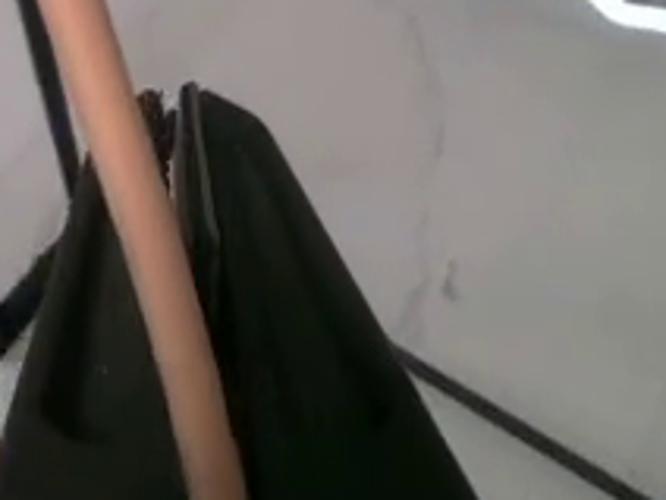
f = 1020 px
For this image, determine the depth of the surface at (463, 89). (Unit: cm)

About 141.8 cm.

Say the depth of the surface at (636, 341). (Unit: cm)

I'd estimate 127.7 cm.

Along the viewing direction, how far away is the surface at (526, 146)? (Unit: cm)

Roughly 138.7 cm from the viewpoint.

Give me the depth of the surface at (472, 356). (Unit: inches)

Roughly 49.0 in.

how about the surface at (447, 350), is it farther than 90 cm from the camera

Yes

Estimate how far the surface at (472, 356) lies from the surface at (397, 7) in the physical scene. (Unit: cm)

approx 52.2 cm

